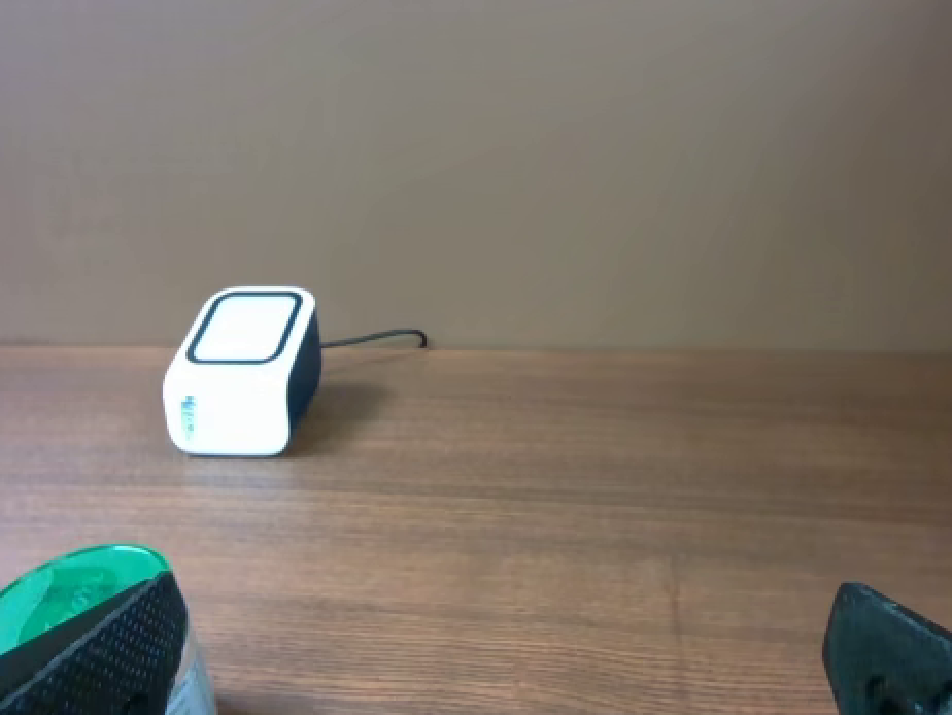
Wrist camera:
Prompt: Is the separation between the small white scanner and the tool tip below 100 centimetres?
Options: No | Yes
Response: Yes

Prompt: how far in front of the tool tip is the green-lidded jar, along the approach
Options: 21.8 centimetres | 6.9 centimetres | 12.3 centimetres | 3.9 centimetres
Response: 12.3 centimetres

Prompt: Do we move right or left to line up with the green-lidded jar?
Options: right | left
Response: left

